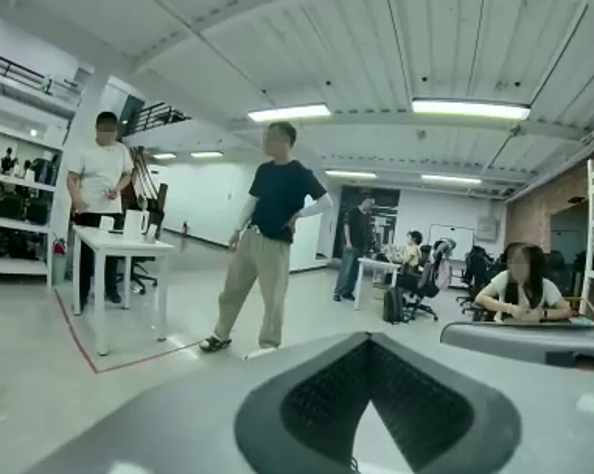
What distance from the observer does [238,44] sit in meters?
2.105

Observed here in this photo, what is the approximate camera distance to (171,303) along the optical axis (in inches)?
101.49

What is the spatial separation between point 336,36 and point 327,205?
63.56 inches

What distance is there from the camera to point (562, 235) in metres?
1.561

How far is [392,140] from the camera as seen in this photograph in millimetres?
3629

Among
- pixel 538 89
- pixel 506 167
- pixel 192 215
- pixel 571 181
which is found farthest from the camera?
pixel 192 215

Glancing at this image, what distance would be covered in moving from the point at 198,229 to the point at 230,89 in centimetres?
388.2

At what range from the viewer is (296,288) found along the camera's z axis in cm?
407.3

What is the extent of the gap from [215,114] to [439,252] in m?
4.347

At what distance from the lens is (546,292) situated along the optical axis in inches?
34.59

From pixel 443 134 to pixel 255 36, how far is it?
113.31 inches

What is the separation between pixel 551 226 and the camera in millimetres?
1807

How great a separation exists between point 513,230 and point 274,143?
5.231 m

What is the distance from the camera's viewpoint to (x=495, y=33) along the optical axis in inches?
39.31

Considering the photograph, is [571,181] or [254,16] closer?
[254,16]

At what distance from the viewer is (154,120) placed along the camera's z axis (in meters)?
6.119

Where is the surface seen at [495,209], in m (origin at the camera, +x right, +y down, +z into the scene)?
(4.312, -0.572, 3.940)

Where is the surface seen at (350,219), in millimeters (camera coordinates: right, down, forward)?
(840, -268, 3654)

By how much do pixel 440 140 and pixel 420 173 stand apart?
107.2cm

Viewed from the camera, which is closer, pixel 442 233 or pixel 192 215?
pixel 442 233

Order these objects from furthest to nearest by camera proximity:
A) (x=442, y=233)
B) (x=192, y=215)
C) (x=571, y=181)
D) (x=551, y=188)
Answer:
(x=192, y=215), (x=442, y=233), (x=551, y=188), (x=571, y=181)

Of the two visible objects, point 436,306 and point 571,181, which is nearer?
point 571,181

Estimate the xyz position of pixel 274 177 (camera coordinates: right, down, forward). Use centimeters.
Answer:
(-16.6, -41.0, 165.2)
